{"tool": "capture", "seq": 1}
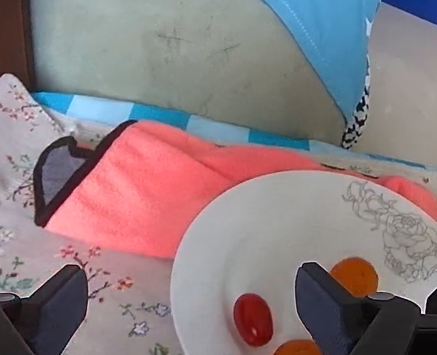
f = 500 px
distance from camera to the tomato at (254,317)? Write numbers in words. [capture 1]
Twenty-six centimetres
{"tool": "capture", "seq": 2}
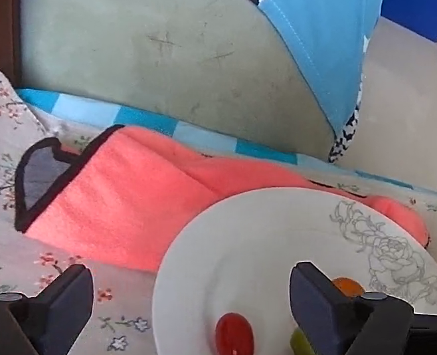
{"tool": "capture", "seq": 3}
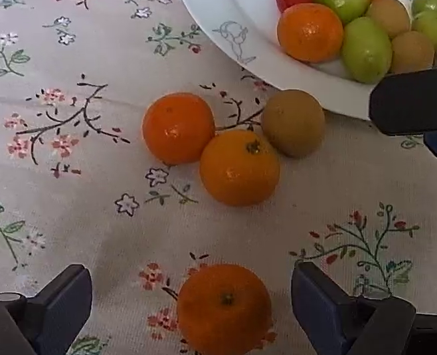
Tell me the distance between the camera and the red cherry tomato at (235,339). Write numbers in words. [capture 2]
Twenty-five centimetres
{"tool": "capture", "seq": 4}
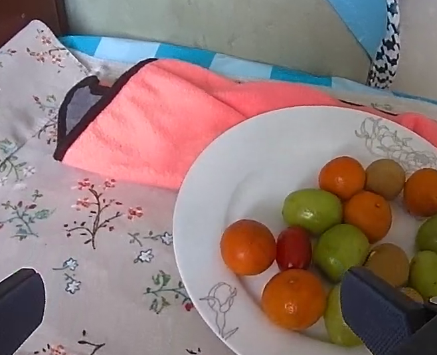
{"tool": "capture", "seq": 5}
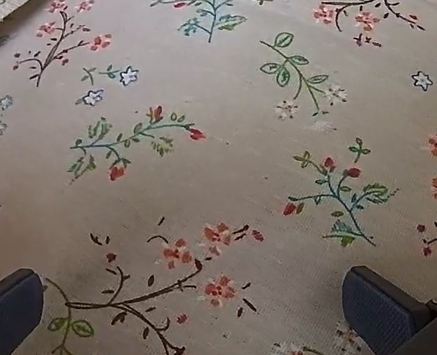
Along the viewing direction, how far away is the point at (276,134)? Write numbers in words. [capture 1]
Forty-five centimetres
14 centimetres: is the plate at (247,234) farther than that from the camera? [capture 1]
Yes
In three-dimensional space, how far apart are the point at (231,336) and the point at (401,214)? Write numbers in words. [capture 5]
Seven centimetres
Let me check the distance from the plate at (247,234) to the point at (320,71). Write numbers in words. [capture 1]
Sixteen centimetres
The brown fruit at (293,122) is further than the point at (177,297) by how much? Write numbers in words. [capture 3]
Three centimetres
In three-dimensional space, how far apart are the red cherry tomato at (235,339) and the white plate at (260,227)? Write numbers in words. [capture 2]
Nine centimetres
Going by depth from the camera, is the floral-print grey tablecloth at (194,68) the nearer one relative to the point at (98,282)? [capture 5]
No
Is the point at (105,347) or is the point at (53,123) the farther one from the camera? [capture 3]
The point at (53,123)
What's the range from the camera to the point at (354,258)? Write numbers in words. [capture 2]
Thirty-three centimetres
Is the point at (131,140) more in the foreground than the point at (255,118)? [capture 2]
Yes
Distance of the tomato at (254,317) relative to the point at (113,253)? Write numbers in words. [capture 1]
Eleven centimetres
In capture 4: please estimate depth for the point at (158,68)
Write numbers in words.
Thirty-seven centimetres
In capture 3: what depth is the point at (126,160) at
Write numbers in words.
Twenty-one centimetres
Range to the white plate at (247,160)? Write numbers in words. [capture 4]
Thirty-two centimetres
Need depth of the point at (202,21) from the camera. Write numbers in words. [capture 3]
Twenty-four centimetres
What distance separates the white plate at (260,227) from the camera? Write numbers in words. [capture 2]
Thirty-three centimetres
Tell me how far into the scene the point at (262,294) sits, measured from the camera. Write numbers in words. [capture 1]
Twenty-nine centimetres
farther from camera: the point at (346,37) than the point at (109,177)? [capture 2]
Yes
